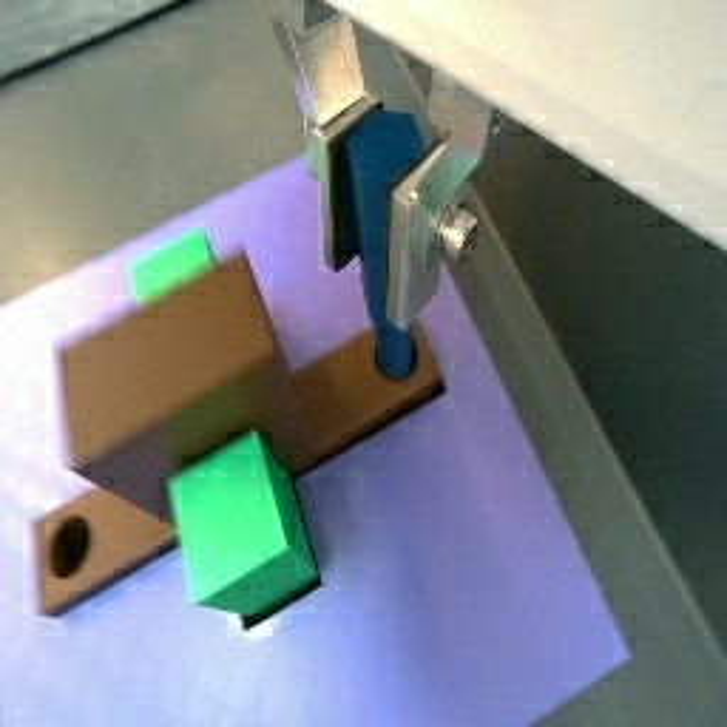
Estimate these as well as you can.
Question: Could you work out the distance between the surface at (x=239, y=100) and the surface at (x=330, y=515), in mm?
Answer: Estimated: 273 mm.

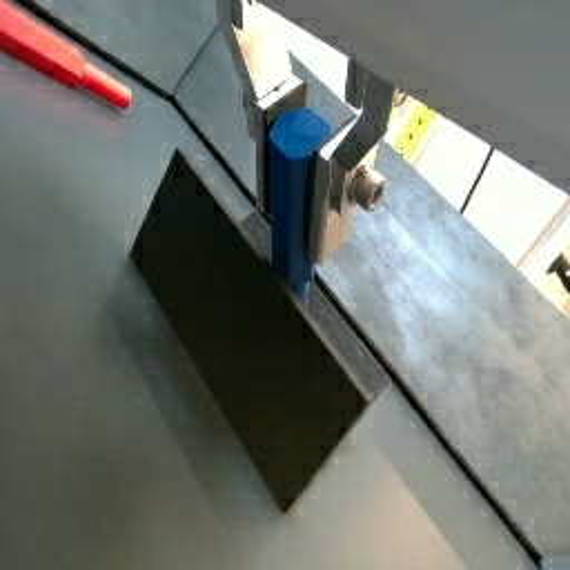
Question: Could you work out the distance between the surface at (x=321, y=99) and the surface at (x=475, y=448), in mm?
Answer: Estimated: 383 mm.

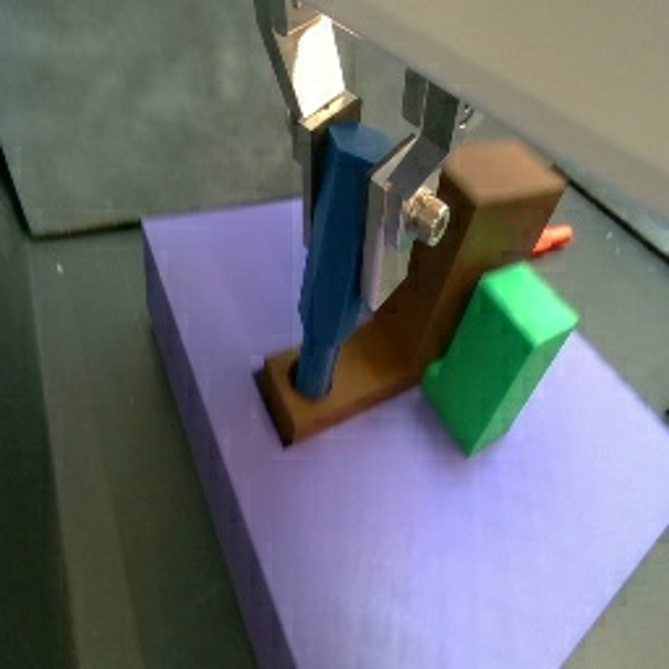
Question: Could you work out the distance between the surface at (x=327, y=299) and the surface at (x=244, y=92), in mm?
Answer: Estimated: 257 mm.

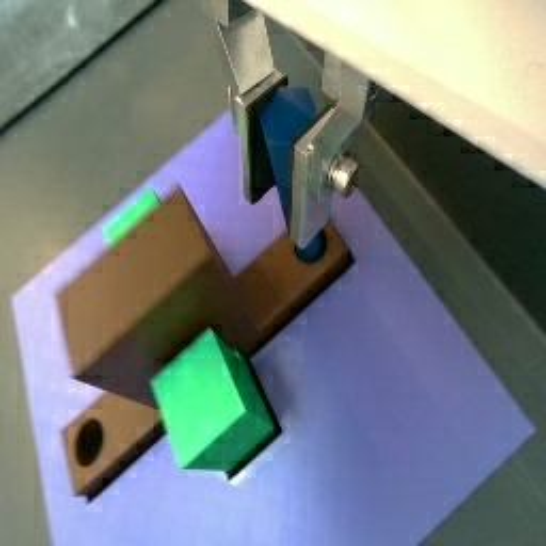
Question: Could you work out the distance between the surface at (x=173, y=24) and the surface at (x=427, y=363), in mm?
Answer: Estimated: 379 mm.

